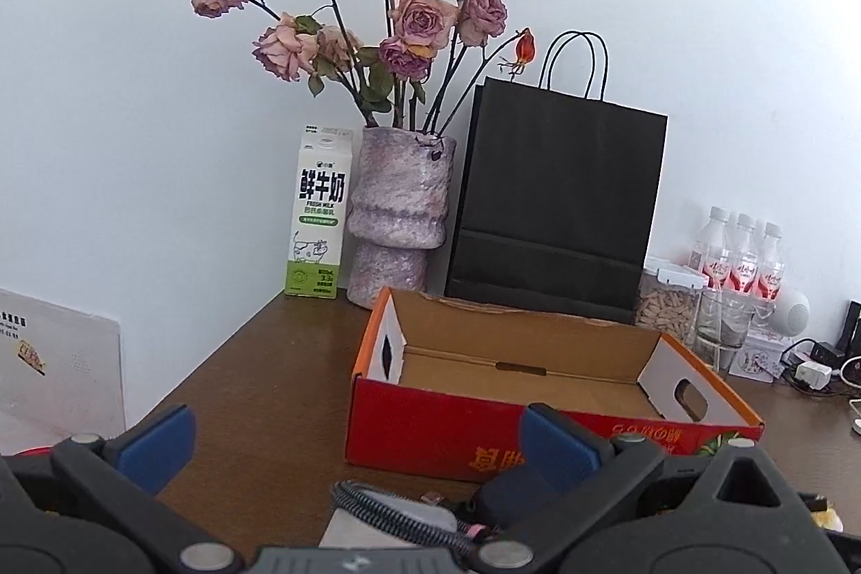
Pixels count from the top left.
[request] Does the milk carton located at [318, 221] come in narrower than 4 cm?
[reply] No
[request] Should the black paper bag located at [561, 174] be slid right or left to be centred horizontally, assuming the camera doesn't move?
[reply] Left
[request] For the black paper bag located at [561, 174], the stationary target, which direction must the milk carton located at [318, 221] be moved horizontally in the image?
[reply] Right
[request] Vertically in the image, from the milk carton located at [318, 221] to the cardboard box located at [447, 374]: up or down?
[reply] Down
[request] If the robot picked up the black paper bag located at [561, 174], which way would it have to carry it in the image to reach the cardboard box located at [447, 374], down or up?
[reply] Down
